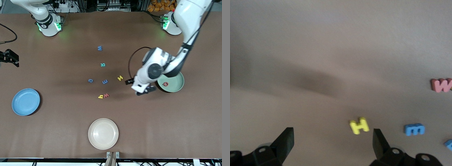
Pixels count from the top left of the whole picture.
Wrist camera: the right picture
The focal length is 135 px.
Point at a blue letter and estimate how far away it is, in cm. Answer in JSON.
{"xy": [414, 129], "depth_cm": 27.1}
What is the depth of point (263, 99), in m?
0.245
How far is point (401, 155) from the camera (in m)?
0.099
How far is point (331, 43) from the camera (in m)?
0.209
